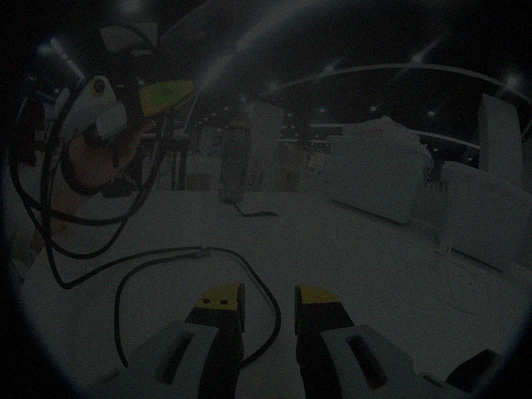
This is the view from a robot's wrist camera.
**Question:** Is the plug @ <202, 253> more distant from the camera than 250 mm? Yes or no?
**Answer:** No.

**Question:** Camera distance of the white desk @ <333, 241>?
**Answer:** 316 mm.

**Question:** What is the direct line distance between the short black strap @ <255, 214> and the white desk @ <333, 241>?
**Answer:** 179 mm.

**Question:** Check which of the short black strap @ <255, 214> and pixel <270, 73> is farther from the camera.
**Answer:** Pixel <270, 73>.

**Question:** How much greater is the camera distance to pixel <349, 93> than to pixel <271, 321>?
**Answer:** 3305 mm.

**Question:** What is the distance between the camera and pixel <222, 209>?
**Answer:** 403 mm.

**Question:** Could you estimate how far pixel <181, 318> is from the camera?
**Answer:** 103 mm.

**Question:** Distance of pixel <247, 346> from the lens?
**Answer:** 94 mm.

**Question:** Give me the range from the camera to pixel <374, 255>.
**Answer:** 270 mm.

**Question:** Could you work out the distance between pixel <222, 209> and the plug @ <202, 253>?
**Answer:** 214 mm.

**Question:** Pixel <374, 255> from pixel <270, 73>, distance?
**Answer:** 4254 mm.

